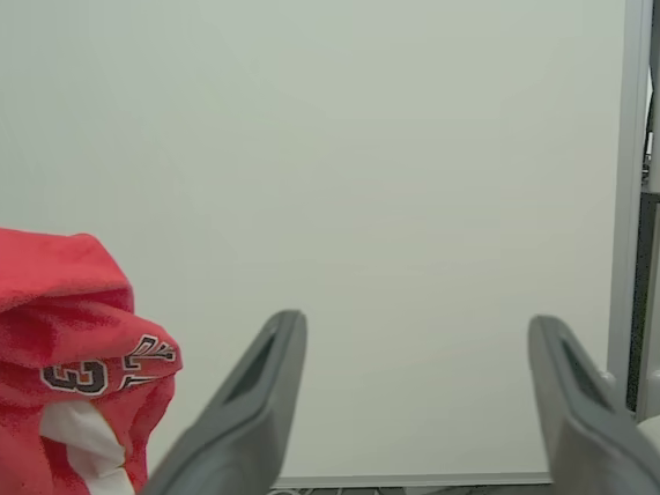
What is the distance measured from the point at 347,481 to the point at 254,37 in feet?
2.031

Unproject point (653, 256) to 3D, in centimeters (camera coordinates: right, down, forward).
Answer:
(40.9, 0.8, 66.9)

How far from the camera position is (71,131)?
0.783 m

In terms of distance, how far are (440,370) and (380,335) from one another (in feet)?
0.318

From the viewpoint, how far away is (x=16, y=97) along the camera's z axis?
0.786 metres

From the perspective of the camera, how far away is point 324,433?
2.694 feet

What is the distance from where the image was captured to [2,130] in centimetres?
80.1

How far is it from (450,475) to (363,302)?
297mm

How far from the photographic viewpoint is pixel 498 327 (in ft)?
2.396

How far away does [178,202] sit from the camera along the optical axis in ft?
2.550

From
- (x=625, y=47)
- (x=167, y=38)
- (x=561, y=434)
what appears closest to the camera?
(x=561, y=434)

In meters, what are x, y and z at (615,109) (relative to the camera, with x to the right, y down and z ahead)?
(0.334, -0.165, 0.639)

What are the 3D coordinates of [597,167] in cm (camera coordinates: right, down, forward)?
(32.2, -10.0, 65.9)

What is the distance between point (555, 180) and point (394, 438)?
42.5cm

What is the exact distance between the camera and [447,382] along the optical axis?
0.764 m

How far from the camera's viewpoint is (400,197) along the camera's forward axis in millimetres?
717

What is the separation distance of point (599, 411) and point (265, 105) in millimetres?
688

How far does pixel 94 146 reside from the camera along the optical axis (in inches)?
30.77

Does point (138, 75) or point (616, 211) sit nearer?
point (616, 211)

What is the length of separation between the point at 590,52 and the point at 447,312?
35.9cm

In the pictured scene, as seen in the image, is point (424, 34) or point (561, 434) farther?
point (424, 34)

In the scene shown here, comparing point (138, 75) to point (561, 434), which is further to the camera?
point (138, 75)

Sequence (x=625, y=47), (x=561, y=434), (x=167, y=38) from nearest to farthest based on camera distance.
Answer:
1. (x=561, y=434)
2. (x=625, y=47)
3. (x=167, y=38)
